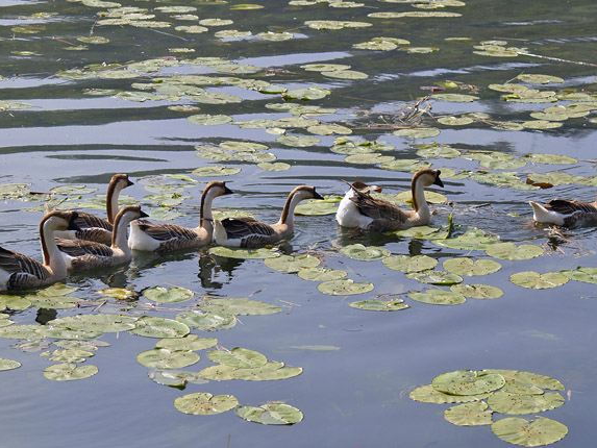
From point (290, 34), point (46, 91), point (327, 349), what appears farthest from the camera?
point (290, 34)

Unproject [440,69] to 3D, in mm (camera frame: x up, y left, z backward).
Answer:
(2976, -2726, -36278)

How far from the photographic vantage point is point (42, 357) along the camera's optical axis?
50.3ft

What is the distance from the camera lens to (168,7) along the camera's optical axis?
45566mm

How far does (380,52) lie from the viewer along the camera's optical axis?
38623 millimetres

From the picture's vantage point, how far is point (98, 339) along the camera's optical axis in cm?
1599

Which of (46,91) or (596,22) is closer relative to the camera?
(46,91)

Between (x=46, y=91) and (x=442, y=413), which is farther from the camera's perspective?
(x=46, y=91)

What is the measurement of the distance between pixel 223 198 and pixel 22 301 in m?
7.06

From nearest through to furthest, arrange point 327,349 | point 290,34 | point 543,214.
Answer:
point 327,349
point 543,214
point 290,34

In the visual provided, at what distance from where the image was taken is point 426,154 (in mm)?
26436

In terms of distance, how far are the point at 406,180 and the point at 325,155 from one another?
1979 mm

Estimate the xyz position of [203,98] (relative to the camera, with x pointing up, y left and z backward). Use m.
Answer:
(2.06, 1.56, -30.99)

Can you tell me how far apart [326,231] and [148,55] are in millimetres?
14564

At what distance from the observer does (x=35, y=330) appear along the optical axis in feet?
53.0

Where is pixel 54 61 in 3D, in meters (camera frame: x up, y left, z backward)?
(3.10, 4.67, -36.13)

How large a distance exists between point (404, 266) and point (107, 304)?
3.50 meters

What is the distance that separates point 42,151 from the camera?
2747 cm

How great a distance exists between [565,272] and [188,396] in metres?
6.13

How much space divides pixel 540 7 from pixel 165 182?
23911 mm

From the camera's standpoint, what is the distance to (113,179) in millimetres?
21987

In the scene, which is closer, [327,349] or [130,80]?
[327,349]

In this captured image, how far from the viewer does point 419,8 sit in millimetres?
45278
